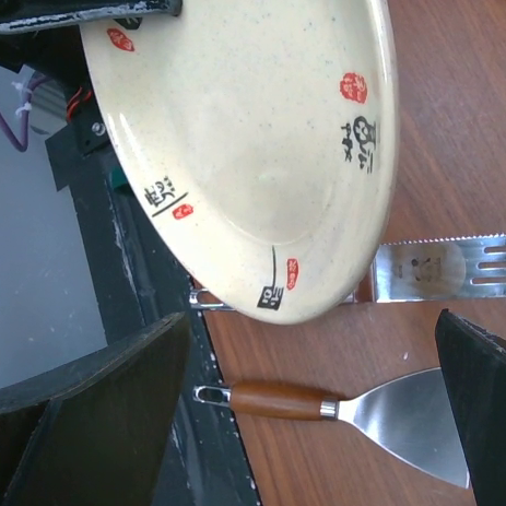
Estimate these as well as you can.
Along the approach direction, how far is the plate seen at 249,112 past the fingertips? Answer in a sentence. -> The gripper's remaining advance to be level with the plate is 53 mm.
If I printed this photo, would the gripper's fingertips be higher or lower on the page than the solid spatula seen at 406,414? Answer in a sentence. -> The gripper's fingertips are higher in the photo.
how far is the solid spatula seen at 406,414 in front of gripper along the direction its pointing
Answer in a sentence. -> The remaining forward travel before the fingers are even with the solid spatula seen at 406,414 is 42 mm.
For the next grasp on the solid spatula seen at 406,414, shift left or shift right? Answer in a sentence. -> The solid spatula seen at 406,414 lies to the gripper's right.
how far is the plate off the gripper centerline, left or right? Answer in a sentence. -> Relative to the jaws, the side-to-side position of the plate is 21 mm to the left.
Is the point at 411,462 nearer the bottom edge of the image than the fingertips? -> Yes.
